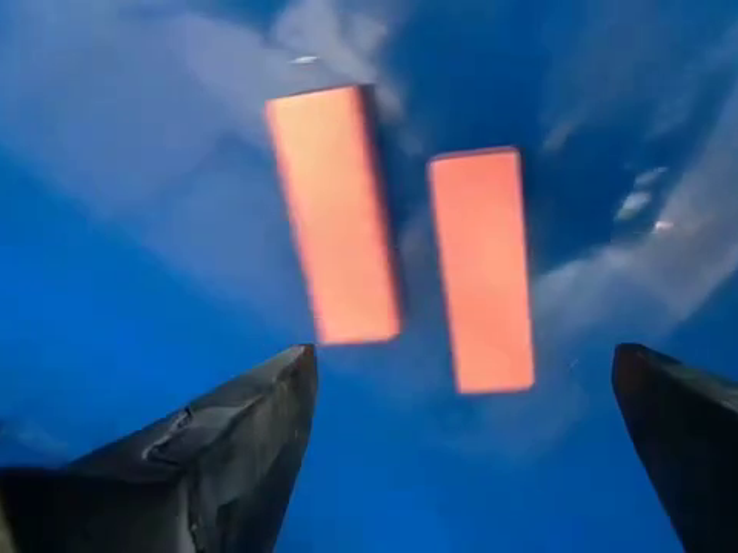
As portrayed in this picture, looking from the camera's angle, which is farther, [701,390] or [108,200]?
[108,200]

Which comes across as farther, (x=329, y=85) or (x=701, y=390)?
(x=329, y=85)

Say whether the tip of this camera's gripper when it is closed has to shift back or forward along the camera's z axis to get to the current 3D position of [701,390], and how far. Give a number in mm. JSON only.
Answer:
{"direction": "back", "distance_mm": 34}

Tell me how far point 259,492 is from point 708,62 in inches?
6.04

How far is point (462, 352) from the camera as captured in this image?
0.490ft

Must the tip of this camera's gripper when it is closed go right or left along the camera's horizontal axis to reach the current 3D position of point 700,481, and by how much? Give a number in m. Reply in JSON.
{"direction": "right", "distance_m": 0.030}

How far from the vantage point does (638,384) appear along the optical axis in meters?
0.090

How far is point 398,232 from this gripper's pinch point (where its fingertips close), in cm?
6.5

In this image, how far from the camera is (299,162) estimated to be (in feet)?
0.458

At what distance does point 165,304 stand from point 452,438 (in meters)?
0.115

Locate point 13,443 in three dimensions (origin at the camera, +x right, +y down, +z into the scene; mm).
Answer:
(-147, 70, 222)

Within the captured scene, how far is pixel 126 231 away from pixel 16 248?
0.044 m

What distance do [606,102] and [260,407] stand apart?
12.5 centimetres

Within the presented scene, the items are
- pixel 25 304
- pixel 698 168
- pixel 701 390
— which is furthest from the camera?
pixel 25 304

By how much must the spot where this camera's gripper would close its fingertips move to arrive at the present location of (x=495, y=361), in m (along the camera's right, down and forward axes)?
(0.016, 0.007, 0.041)

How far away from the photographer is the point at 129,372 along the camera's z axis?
0.200 metres

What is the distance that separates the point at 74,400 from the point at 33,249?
0.062m

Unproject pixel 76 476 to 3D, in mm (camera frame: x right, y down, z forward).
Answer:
(-25, 17, 45)

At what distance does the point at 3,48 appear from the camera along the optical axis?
170 mm

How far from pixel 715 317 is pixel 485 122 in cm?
9.7

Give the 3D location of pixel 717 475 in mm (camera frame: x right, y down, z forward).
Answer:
(52, 30, 69)

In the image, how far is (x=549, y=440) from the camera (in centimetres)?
17.4

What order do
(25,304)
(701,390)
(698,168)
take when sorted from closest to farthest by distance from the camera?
(701,390), (698,168), (25,304)

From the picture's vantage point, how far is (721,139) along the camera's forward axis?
13.4cm

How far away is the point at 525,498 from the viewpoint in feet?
0.603

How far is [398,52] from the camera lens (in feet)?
0.477

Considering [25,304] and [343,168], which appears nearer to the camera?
[343,168]
